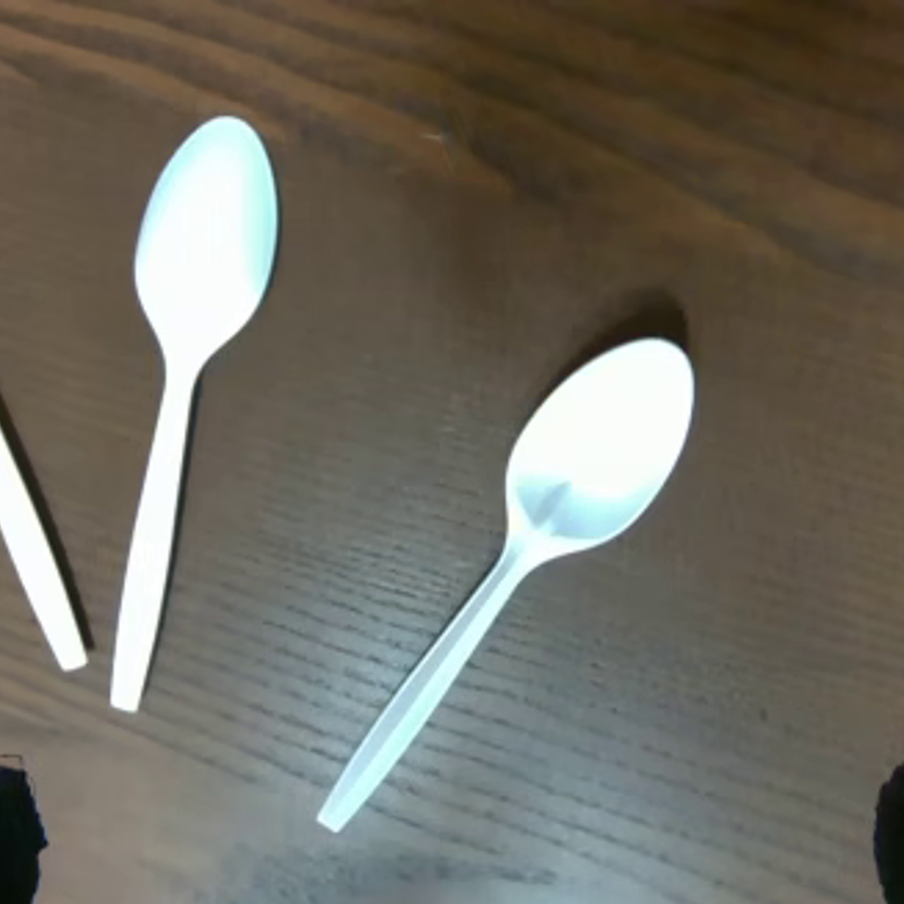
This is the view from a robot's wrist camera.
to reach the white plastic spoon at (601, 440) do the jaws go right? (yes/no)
yes
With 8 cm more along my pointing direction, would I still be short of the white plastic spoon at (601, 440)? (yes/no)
yes
